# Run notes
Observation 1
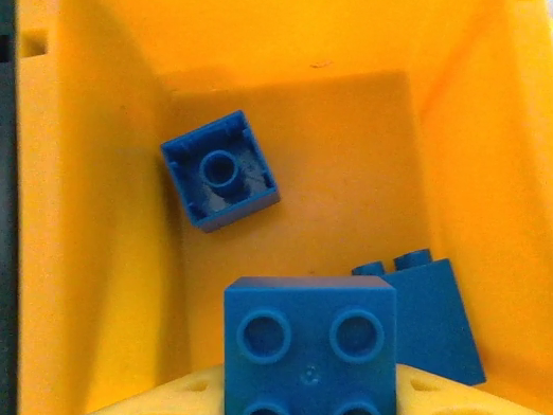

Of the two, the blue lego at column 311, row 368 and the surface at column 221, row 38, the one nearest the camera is the blue lego at column 311, row 368.
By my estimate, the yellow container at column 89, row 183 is 10 cm from the camera.
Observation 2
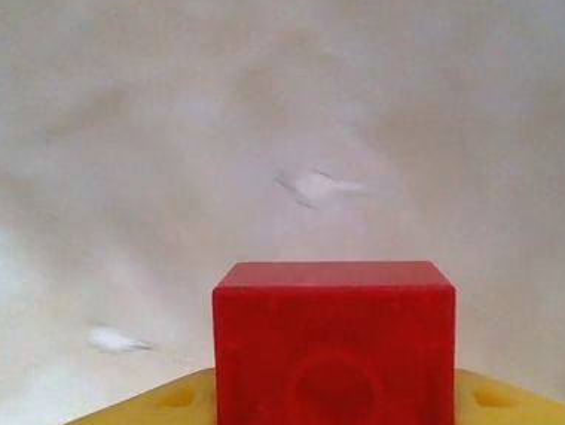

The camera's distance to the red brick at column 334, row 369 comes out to 8 cm.
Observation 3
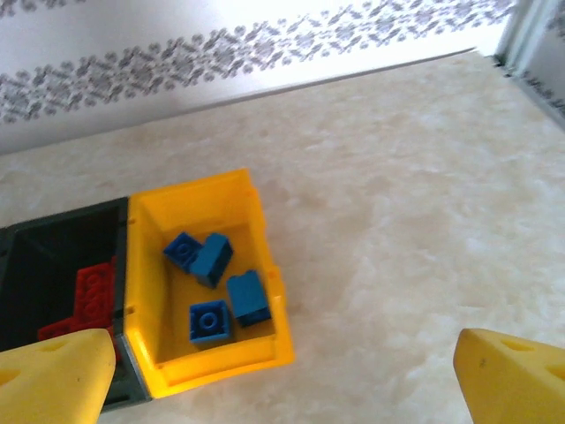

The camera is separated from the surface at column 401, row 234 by 38 cm.
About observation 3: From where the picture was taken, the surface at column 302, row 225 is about 40 cm away.
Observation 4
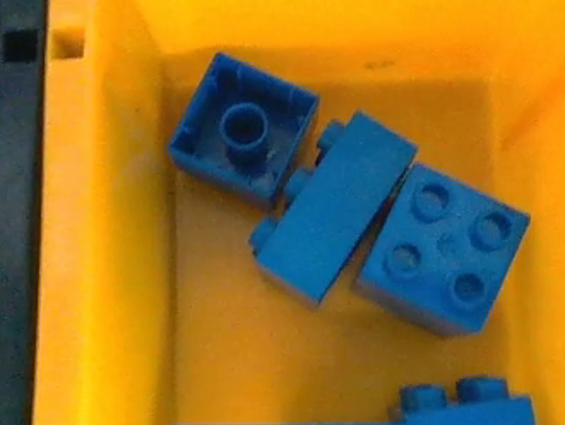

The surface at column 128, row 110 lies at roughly 15 cm from the camera.
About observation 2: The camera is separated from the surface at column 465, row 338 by 11 cm.
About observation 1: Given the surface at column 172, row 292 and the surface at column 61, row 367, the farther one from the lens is the surface at column 172, row 292.
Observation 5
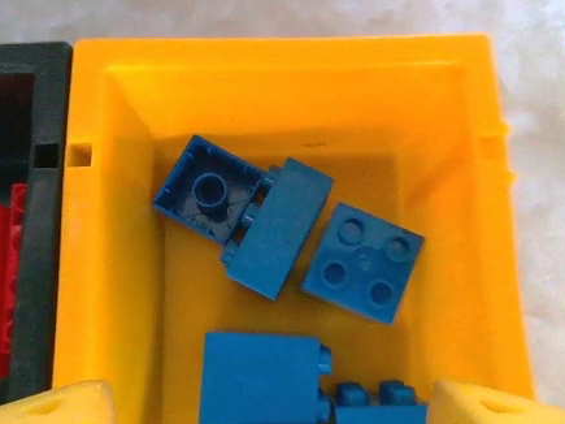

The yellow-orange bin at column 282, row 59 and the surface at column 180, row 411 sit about 14 cm from each other.
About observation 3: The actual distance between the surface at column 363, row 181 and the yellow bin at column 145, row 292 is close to 27 cm.
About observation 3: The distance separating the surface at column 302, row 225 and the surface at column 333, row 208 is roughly 4 cm.
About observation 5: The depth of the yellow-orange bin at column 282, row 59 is 14 cm.
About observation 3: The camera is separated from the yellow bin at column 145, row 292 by 30 cm.
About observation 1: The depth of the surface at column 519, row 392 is 10 cm.
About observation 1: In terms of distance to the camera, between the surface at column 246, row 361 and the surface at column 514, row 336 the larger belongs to the surface at column 514, row 336.
